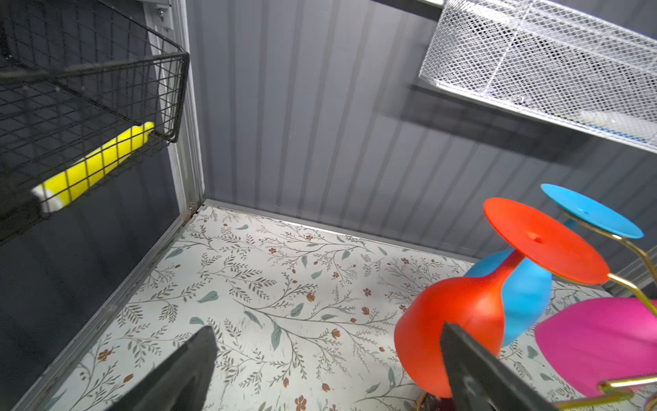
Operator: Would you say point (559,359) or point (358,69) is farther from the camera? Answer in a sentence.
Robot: Point (358,69) is deeper.
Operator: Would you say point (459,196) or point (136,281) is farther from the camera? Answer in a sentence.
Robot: Point (459,196) is deeper.
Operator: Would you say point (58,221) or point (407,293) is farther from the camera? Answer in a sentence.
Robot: Point (407,293) is deeper.
